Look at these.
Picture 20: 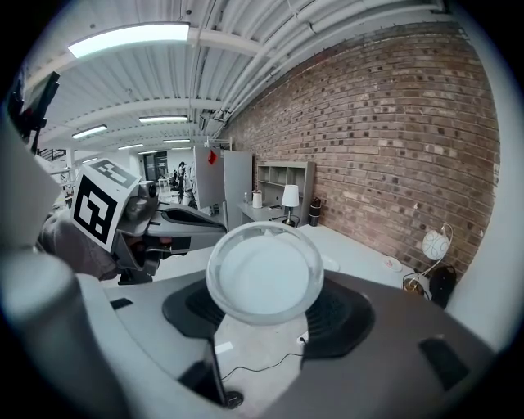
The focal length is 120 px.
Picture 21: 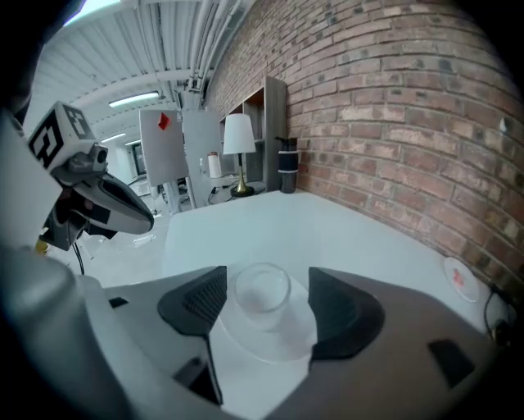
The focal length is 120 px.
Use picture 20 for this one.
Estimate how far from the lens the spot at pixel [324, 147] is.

98 cm

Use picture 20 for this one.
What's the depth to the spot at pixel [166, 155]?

421 cm

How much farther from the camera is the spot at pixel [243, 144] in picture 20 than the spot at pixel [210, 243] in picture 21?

213 cm

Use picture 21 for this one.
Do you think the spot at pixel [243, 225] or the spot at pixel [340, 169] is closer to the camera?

the spot at pixel [243, 225]

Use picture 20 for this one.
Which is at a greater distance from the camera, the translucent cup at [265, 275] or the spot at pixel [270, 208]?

the spot at pixel [270, 208]

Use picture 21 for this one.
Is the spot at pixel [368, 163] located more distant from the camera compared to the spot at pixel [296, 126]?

no

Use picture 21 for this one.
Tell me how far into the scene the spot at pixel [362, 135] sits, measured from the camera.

31 cm

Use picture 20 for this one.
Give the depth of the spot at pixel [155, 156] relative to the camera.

397 cm

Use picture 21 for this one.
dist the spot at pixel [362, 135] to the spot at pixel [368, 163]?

9 cm

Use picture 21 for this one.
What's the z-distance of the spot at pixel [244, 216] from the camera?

40 cm

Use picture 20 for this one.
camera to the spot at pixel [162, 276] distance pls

62 cm

